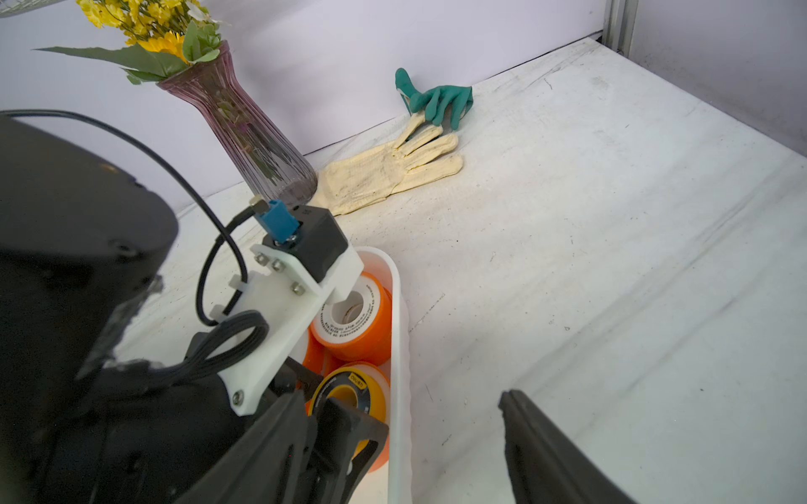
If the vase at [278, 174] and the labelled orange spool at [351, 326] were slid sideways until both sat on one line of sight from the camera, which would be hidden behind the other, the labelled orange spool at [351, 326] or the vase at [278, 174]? the vase
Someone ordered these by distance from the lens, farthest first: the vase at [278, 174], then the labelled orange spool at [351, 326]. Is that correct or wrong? correct
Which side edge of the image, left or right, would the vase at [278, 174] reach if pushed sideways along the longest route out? right
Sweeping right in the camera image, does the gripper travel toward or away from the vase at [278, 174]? away from
